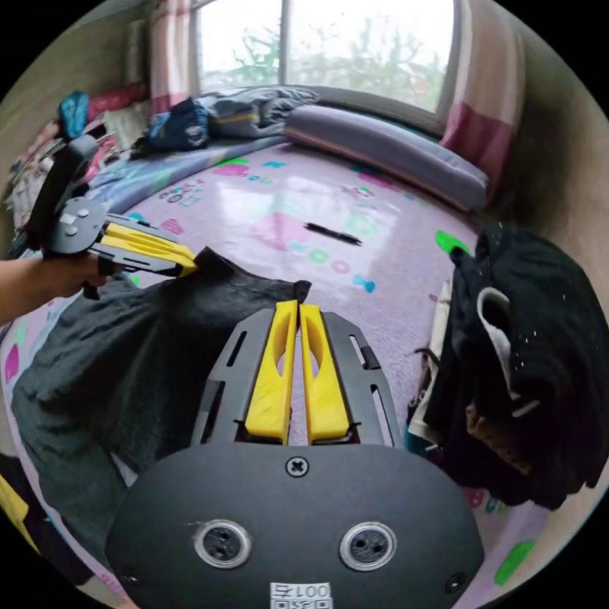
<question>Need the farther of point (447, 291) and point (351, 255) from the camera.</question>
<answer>Point (351, 255)</answer>
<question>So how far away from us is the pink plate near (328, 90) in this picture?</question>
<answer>I don't see a pink plate.</answer>
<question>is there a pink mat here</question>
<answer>Yes</answer>
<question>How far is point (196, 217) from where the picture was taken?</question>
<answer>Approximately 54.0 cm</answer>
